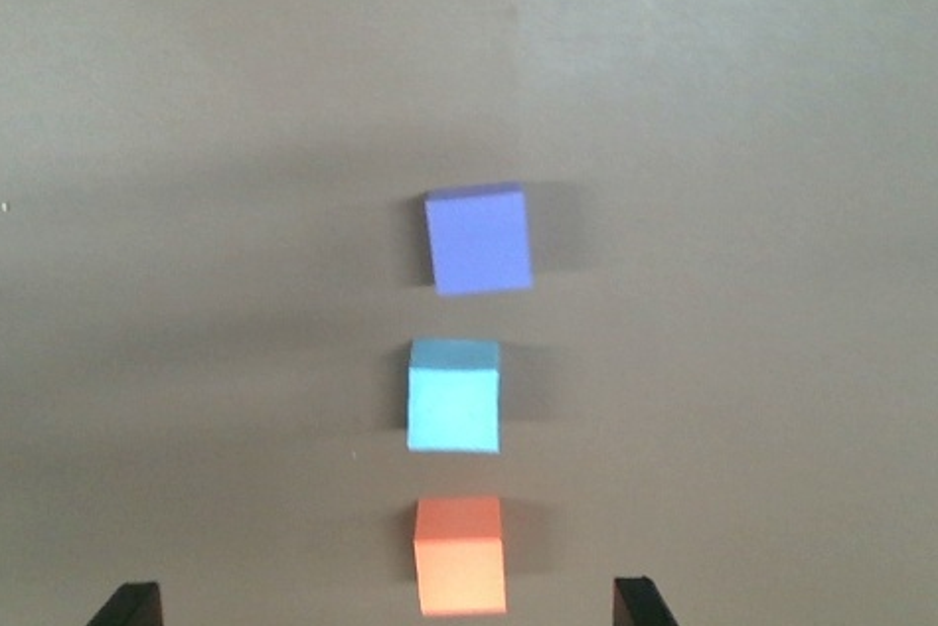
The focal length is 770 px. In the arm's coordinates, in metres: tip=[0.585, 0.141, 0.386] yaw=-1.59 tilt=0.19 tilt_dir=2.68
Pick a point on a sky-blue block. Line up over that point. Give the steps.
Sky-blue block: at (455, 374)
Going straight down, the gripper lands at: (459, 258)
Offset right in the image ≈ -0.003 m
Offset up in the image ≈ -0.076 m
Image right, in the arm's axes = (cos(yaw), sin(yaw)) = (cos(-1.59), sin(-1.59)) = (-0.019, -1.000)
Image up, in the arm's axes = (-sin(yaw), cos(yaw)) = (1.000, -0.019)
Move = offset right * image right + offset up * image up = -0.003 * (-0.019, -1.000) + (-0.076) * (1.000, -0.019) = (-0.076, 0.004) m
New position = tip + move = (0.585, 0.141) + (-0.076, 0.004) = (0.509, 0.145) m
Distance to move = sqrt((-0.076)^2 + 0.004^2) = 0.076 m
Lined up before moving (within 0.02 m)? 0.076 >= 0.02, so no
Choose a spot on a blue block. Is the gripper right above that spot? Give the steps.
Blue block: at (480, 251)
Going straight down, the gripper lands at: (459, 258)
Offset right in the image ≈ 0.014 m
Offset up in the image ≈ 0.004 m
Image right, in the arm's axes = (cos(yaw), sin(yaw)) = (cos(-1.59), sin(-1.59)) = (-0.019, -1.000)
Image up, in the arm's axes = (-sin(yaw), cos(yaw)) = (1.000, -0.019)
Move = offset right * image right + offset up * image up = 0.014 * (-0.019, -1.000) + 0.004 * (1.000, -0.019) = (0.004, -0.014) m
New position = tip + move = (0.585, 0.141) + (0.004, -0.014) = (0.589, 0.127) m
Distance to move = sqrt(0.004^2 + (-0.014)^2) = 0.015 m
Lined up (within 0.02 m)? 0.015 < 0.02, so yes
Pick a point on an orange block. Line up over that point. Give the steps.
Orange block: at (459, 546)
Going straight down, the gripper lands at: (459, 258)
Offset right in the image ≈ -0.002 m
Offset up in the image ≈ -0.209 m
Image right, in the arm's axes = (cos(yaw), sin(yaw)) = (cos(-1.59), sin(-1.59)) = (-0.019, -1.000)
Image up, in the arm's axes = (-sin(yaw), cos(yaw)) = (1.000, -0.019)
Move = offset right * image right + offset up * image up = -0.002 * (-0.019, -1.000) + (-0.209) * (1.000, -0.019) = (-0.209, 0.006) m
New position = tip + move = (0.585, 0.141) + (-0.209, 0.006) = (0.376, 0.147) m
Distance to move = sqrt((-0.209)^2 + 0.006^2) = 0.209 m
Lined up before moving (within 0.02 m)? 0.209 >= 0.02, so no
